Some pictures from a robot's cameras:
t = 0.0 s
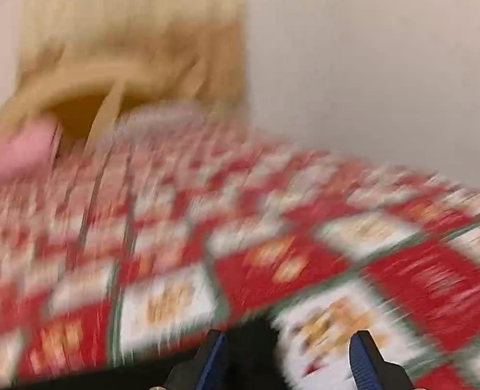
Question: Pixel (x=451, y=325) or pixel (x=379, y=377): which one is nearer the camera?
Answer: Pixel (x=379, y=377).

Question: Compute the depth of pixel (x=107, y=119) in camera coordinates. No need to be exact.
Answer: ~1.6 meters.

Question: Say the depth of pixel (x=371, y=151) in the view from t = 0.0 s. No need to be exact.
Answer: ~1.3 meters.

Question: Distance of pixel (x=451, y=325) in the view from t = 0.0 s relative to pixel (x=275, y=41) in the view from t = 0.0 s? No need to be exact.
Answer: ~2.0 meters.

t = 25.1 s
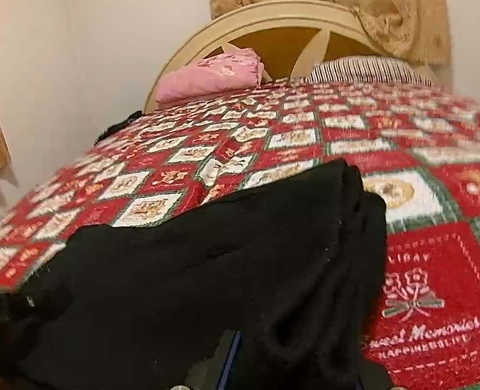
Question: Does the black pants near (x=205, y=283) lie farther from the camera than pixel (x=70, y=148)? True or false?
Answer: False.

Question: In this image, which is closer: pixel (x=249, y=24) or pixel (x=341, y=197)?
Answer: Pixel (x=341, y=197).

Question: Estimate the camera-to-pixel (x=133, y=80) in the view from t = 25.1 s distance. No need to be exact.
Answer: ~1.9 meters.

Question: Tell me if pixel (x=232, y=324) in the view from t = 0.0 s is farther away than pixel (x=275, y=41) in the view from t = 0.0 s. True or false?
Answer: False.

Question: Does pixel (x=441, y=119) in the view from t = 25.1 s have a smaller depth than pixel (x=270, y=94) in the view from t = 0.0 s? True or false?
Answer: True.

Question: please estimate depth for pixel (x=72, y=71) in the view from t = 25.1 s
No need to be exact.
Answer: ~1.9 meters.

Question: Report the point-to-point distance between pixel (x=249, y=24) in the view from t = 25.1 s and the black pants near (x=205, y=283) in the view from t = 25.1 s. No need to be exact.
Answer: ~1.8 meters.

